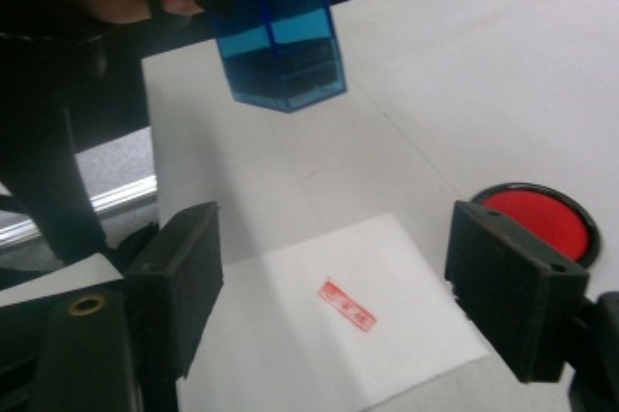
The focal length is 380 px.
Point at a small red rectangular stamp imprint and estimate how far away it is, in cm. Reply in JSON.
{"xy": [347, 304], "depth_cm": 20.9}
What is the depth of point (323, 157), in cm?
29.2
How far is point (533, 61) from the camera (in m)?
0.34
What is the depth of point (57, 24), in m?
0.22
